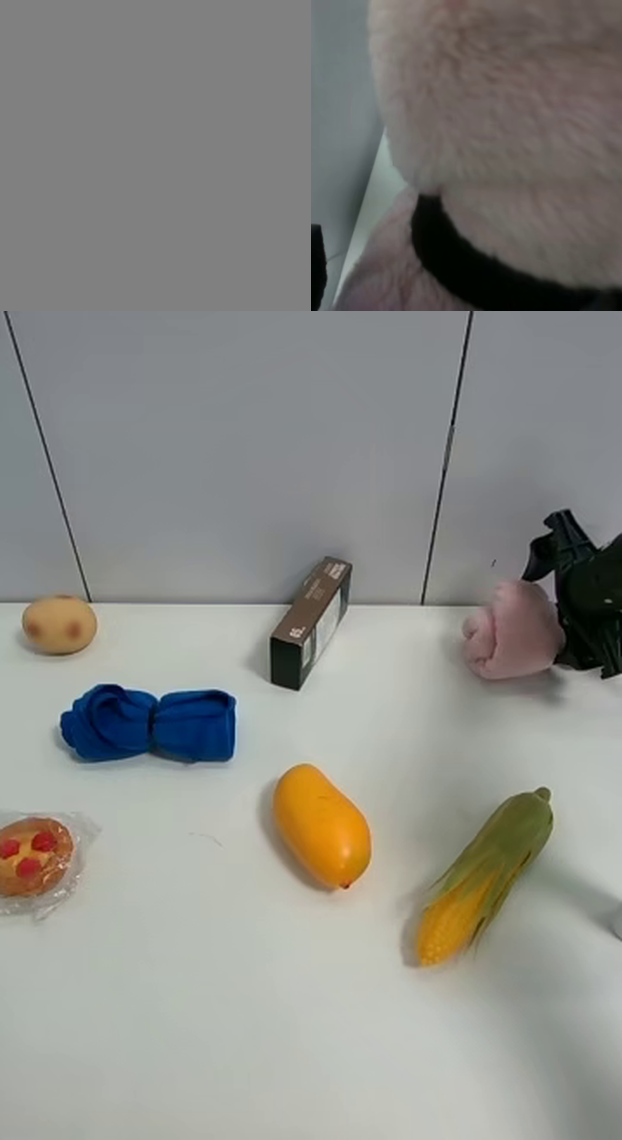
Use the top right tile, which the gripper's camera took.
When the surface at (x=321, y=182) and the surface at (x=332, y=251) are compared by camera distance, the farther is the surface at (x=332, y=251).
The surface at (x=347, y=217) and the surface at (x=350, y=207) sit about 0.8 centimeters from each other.
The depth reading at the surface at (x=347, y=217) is 25.3 centimeters.
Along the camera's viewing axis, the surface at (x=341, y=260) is 27.4 centimeters out.
